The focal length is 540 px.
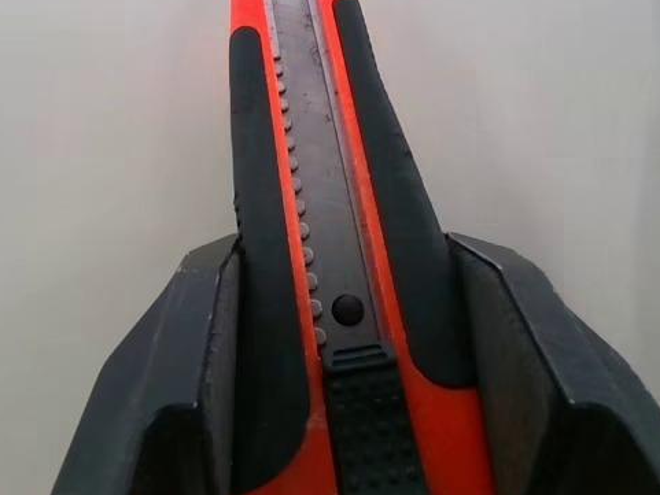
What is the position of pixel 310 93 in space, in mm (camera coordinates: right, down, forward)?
(-4, -29, 101)

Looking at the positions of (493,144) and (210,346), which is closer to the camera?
(210,346)

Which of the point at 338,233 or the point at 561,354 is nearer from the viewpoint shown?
the point at 561,354

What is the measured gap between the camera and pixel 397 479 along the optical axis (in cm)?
7.2

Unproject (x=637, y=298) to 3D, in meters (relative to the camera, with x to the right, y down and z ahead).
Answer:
(0.061, 0.010, 0.111)

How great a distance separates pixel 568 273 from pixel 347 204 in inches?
2.02

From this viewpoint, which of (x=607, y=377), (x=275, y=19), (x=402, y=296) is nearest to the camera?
(x=607, y=377)

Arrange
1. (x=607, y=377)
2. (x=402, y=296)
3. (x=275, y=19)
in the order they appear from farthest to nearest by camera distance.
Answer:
1. (x=275, y=19)
2. (x=402, y=296)
3. (x=607, y=377)

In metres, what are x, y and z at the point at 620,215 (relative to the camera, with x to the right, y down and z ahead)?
(0.063, -0.007, 0.121)

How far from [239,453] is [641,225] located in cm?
9.8

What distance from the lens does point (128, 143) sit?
117 mm

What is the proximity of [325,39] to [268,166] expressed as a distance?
0.105ft

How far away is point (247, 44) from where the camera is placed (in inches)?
4.13

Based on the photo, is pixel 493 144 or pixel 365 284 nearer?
pixel 365 284

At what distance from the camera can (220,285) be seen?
72 millimetres

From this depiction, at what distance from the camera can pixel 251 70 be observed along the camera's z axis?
0.333 ft

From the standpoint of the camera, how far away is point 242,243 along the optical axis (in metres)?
0.09

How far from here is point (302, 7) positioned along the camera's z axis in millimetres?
111

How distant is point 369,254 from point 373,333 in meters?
0.01

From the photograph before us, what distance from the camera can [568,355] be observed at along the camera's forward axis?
0.06 metres

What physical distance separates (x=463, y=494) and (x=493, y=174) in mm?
73

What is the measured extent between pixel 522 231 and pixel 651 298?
28 millimetres

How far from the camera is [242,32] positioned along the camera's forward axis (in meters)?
0.11
